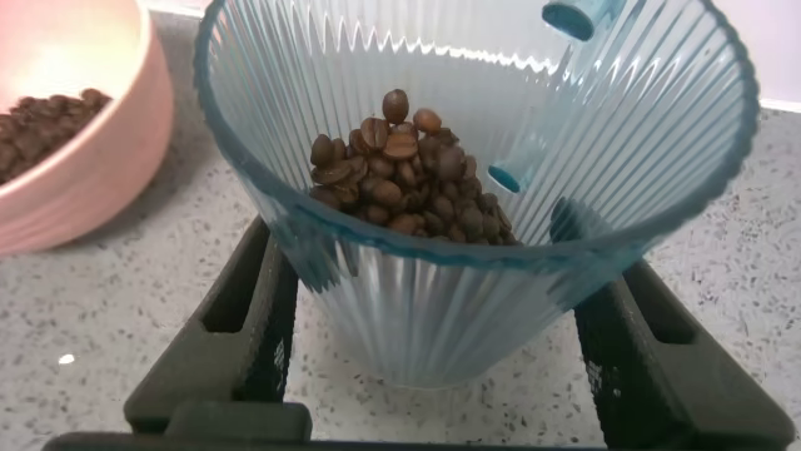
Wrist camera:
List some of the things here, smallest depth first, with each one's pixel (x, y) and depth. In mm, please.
1. brown coffee bean: [376, 214]; 113 mm
2. brown coffee bean: [387, 193]; 114 mm
3. brown coffee bean: [338, 172]; 117 mm
4. brown coffee bean: [379, 167]; 118 mm
5. brown coffee bean: [404, 169]; 118 mm
6. brown coffee bean: [322, 155]; 119 mm
7. brown coffee bean: [399, 147]; 119 mm
8. brown coffee bean: [449, 159]; 119 mm
9. brown coffee bean: [442, 207]; 120 mm
10. brown coffee bean: [374, 130]; 120 mm
11. pink bowl: [48, 48]; 208 mm

